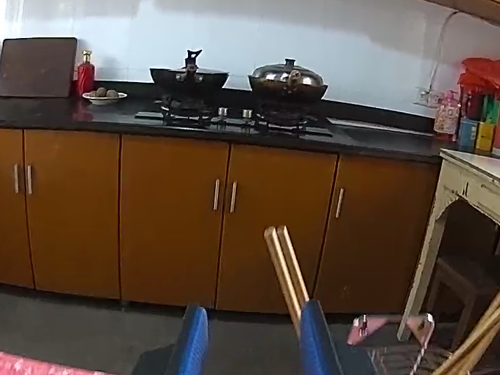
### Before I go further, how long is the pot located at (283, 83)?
approximately 28 cm

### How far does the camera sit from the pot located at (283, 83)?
approximately 147 cm

